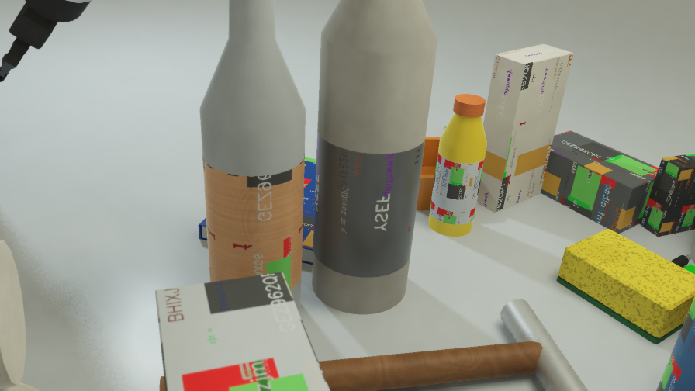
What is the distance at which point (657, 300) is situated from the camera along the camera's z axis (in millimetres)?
524

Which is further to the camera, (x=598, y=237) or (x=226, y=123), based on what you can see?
(x=598, y=237)

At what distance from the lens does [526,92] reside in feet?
2.144

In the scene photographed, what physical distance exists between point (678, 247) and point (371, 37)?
1.465 feet

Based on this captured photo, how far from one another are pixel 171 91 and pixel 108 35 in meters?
0.359

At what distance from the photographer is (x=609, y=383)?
1.615 ft

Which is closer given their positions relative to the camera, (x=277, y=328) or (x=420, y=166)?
(x=277, y=328)

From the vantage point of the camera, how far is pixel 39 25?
0.560 metres

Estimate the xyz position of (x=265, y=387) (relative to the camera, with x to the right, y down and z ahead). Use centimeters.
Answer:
(-3.2, 7.6, 24.8)

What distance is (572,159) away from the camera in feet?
2.357

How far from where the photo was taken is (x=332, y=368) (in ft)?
1.490

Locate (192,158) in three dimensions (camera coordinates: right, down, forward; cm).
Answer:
(-19.6, -4.7, 79.4)

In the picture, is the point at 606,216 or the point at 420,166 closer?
the point at 420,166

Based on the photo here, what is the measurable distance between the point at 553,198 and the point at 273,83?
0.448 m

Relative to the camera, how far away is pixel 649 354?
52.5 centimetres

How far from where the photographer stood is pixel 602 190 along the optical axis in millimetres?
694

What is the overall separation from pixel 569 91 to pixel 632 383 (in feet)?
2.359
